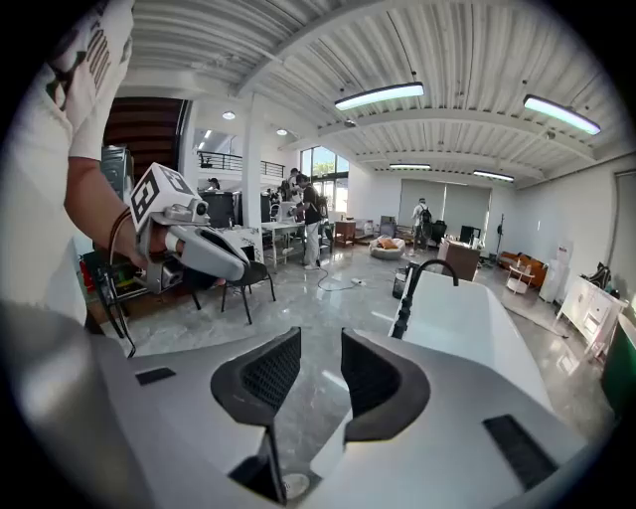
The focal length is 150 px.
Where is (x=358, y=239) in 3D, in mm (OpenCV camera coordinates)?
(1283, -582, 5063)

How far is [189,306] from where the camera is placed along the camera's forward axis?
1.39m

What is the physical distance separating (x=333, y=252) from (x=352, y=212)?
263.1 cm

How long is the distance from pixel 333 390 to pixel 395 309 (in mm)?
1182

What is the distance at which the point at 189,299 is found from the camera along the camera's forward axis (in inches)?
59.29

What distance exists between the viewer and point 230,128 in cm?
529.7

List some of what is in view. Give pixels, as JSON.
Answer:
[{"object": "faucet", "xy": [411, 279]}, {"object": "bathtub", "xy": [467, 323]}]

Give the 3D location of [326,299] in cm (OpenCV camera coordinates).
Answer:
(6.7, 54.1, 181.0)

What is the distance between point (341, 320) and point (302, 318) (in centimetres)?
39.8

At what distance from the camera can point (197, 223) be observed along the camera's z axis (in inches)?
7.77

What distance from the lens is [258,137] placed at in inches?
73.43

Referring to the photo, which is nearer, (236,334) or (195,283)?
(195,283)

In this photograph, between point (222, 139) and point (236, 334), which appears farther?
point (222, 139)

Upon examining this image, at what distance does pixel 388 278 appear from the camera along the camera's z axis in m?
2.45

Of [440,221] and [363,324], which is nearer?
[363,324]

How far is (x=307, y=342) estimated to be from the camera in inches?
46.27

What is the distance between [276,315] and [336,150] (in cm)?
404.1

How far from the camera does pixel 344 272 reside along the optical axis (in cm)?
263.3
